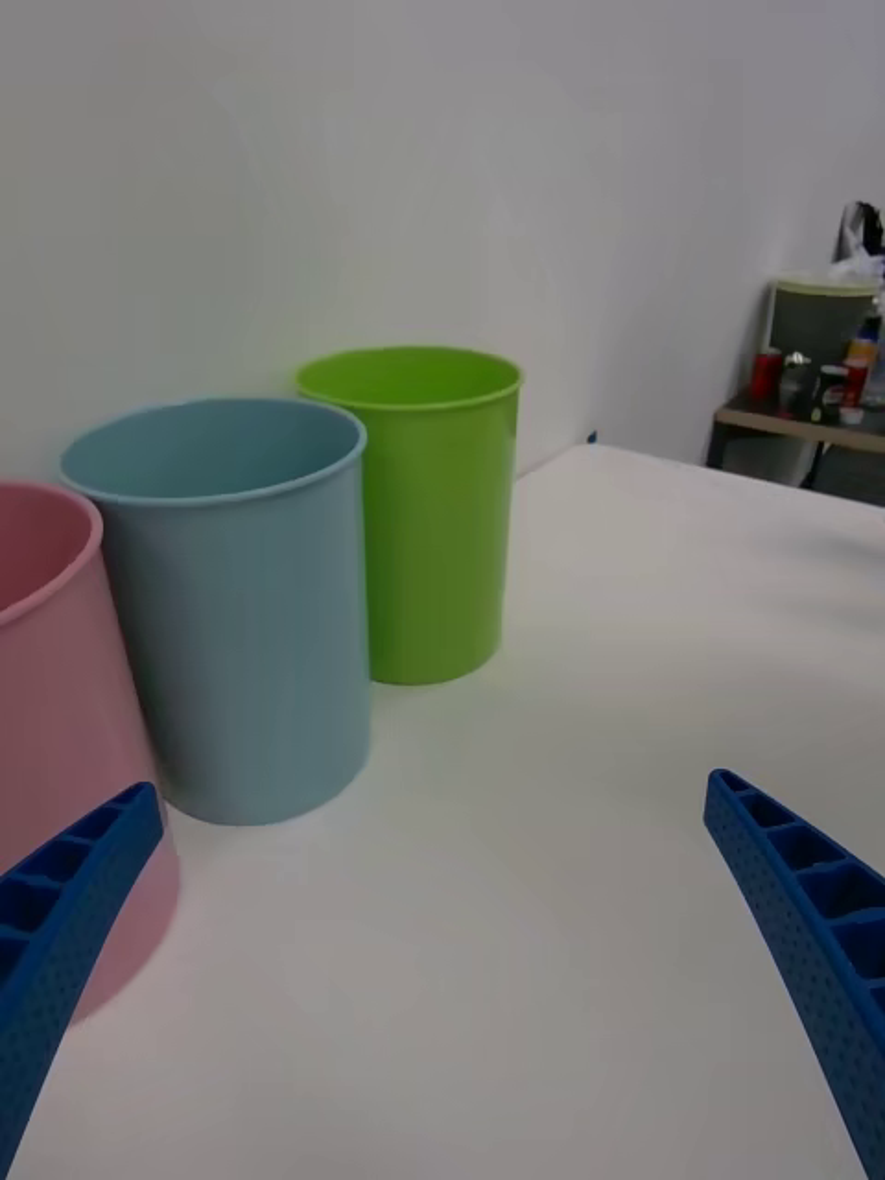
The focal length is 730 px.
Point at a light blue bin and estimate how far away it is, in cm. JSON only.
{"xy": [242, 609], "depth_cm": 36.7}
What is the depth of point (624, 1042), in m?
0.337
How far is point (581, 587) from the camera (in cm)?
70.1
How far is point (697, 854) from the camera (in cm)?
42.8
